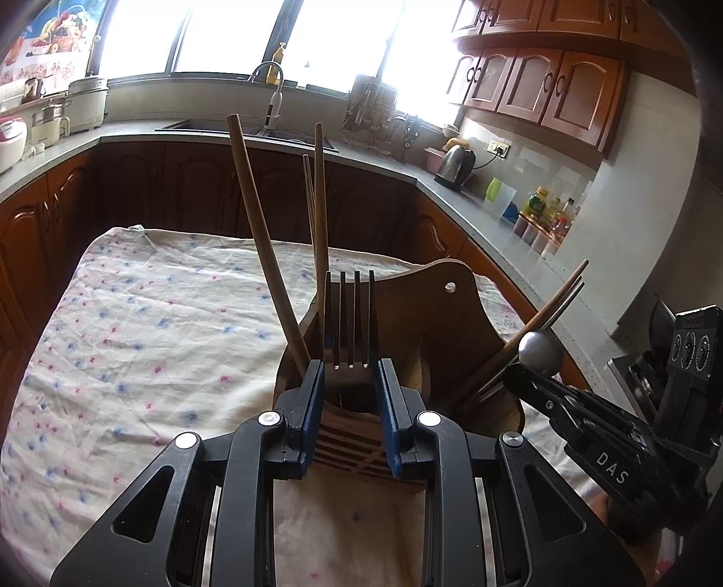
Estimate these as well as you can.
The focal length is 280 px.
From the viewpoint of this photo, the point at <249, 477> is 0.054 m away.
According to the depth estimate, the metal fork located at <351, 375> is 0.127 m from the camera.
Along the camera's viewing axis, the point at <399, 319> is 0.171 m out.
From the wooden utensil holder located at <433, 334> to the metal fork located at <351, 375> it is 0.072 m.
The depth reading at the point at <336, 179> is 1.064 m.
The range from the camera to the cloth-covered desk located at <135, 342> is 0.230 m.
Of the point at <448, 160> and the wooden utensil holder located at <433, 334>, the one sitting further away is the point at <448, 160>.
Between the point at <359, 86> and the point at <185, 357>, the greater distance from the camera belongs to the point at <359, 86>.
